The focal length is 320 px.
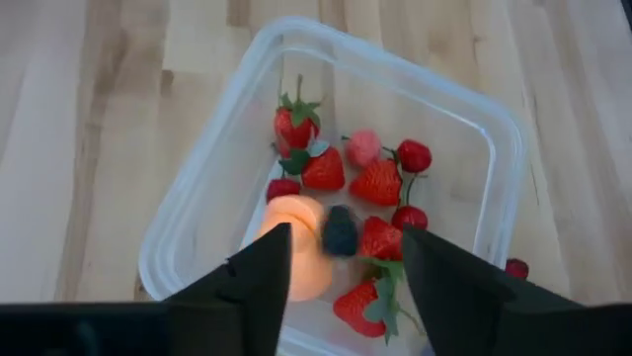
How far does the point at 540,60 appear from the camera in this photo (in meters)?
0.312

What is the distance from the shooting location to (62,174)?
0.213m

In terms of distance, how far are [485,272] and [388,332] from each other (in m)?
0.146

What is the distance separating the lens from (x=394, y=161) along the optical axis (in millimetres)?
235

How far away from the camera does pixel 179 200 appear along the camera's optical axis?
8.54 inches

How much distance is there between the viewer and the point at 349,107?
0.825 feet

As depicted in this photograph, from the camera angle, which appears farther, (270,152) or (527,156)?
(527,156)

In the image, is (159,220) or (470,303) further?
(159,220)

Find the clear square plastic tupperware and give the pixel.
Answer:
(189, 222)

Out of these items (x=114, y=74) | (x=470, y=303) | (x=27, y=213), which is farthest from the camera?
(x=114, y=74)

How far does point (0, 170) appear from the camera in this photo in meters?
0.208

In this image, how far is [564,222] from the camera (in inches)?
10.22

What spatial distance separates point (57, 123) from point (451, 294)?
0.270 meters

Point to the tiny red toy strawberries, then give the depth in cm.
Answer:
(377,185), 22.1 cm

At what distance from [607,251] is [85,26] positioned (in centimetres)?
45.5

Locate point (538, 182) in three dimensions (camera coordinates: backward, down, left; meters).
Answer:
(-0.269, 0.001, -0.187)

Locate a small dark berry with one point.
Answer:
(341, 229)

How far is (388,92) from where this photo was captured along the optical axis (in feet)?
0.852

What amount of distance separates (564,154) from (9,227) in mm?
424

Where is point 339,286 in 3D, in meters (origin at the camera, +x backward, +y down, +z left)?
(-0.208, 0.068, -0.013)
